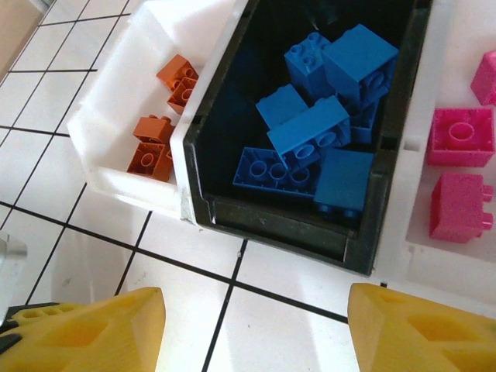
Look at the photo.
Based on the photo, the length of the translucent blue lego at (304,139) is estimated at 4.7 cm.
Between the blue brick at (284,104) and the translucent blue lego at (304,139), the one that lies farther from the camera is the blue brick.
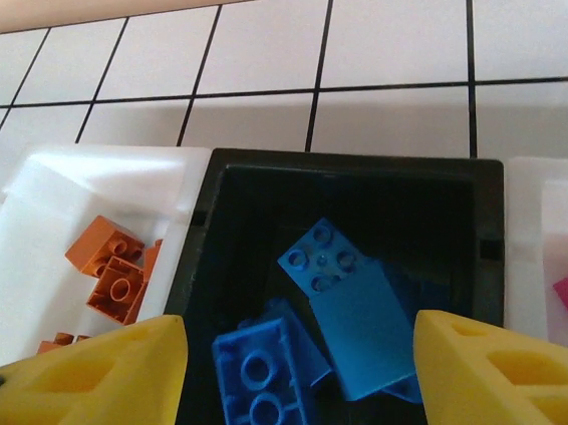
Between the white container at (26,292) and the blue brick at (363,320), the one that lies farther from the camera is the white container.
